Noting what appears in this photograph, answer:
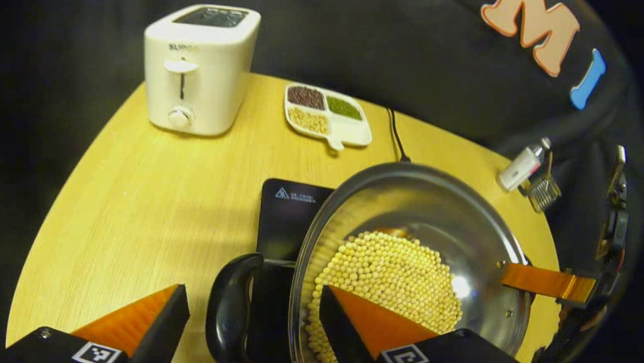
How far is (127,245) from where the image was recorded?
0.192 meters

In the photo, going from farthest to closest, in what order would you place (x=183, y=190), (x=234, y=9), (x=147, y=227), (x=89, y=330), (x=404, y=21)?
(x=404, y=21)
(x=234, y=9)
(x=183, y=190)
(x=147, y=227)
(x=89, y=330)

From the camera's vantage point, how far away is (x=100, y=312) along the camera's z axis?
0.138m

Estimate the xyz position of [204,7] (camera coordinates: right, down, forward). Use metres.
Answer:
(-0.175, -0.340, 0.325)

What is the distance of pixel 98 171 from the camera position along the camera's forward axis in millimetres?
225

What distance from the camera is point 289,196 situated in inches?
10.30

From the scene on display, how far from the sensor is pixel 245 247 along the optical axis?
0.810 feet

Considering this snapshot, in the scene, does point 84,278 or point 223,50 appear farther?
point 223,50

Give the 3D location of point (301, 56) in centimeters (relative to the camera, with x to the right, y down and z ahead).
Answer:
(-2.8, -28.6, 48.4)

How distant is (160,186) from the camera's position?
252mm

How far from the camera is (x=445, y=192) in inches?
10.10

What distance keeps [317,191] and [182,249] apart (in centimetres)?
15.3

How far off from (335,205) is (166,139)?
258 millimetres

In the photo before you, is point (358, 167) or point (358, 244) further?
point (358, 167)

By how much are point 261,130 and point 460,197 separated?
289mm

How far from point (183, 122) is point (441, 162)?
480 millimetres

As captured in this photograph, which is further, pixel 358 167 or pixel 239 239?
pixel 358 167

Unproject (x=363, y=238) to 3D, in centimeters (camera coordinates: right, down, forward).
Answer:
(4.0, 5.8, 23.9)

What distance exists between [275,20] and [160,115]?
31.1 cm

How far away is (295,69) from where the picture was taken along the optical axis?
19.95 inches

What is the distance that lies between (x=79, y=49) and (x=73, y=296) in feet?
1.689

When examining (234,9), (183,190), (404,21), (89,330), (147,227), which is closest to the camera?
(89,330)

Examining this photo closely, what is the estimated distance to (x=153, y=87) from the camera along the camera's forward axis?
0.255m
